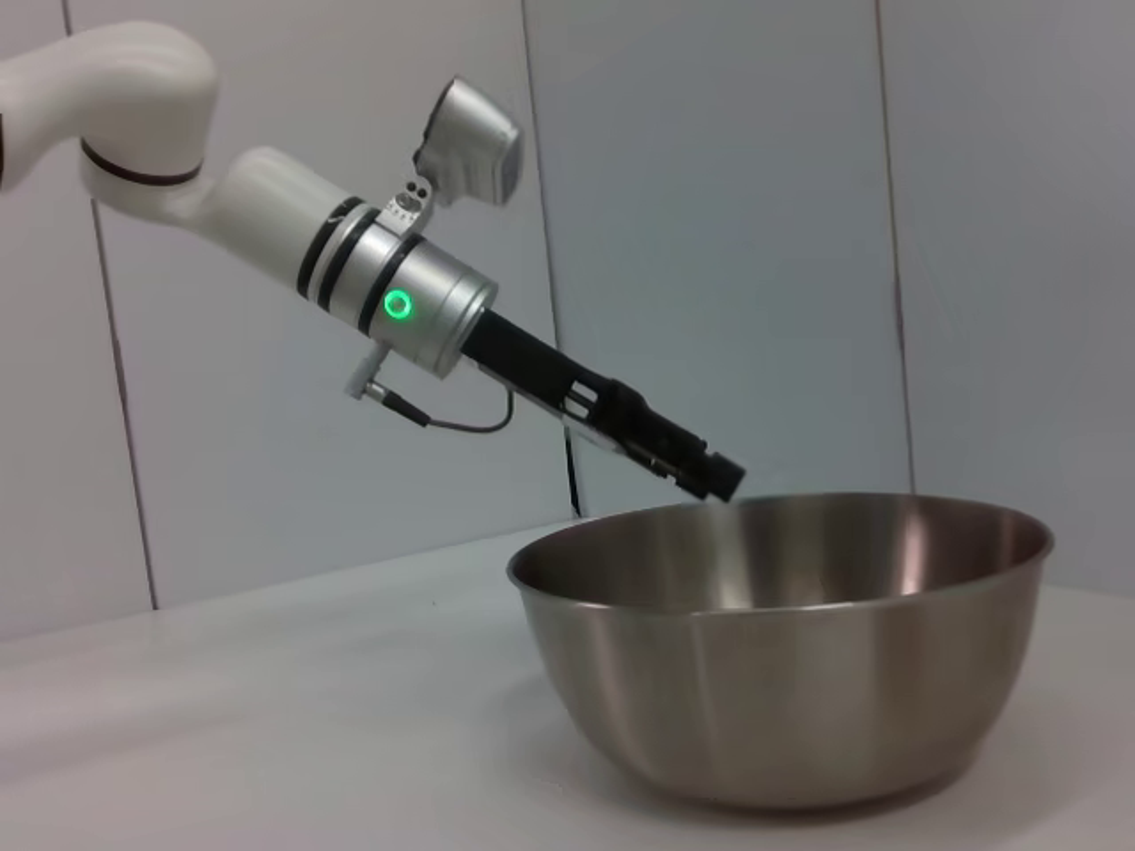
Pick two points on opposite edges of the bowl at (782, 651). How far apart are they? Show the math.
Physical size: about 17.8 cm
Edge pixels: (540, 651), (1024, 651)
Size in the image = 1024 - 540 = 484 px
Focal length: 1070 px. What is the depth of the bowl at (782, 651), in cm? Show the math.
Depth = focal length * physical size / size in the image = 1070 * 17.8 / 484 = 39.4 cm
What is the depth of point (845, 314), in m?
0.77
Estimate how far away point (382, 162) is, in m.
0.93
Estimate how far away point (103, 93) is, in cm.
48.2
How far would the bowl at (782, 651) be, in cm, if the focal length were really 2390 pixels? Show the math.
Depth = focal length * physical size / size in the image = 2390 * 17.8 / 484 = 87.9 cm
